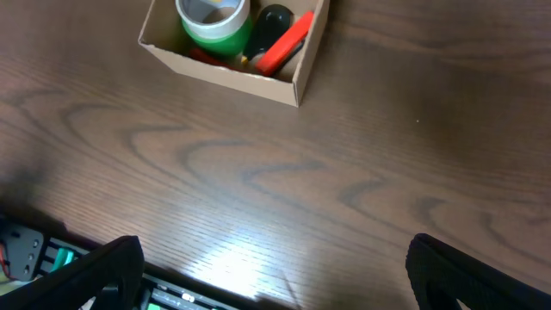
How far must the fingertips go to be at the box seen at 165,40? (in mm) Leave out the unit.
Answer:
352
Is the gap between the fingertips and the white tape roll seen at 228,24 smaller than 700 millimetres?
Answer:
Yes
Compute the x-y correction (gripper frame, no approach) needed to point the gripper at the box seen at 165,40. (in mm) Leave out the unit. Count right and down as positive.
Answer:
(-142, -56)
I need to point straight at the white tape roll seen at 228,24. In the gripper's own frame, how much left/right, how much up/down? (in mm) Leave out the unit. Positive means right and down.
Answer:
(-53, -74)
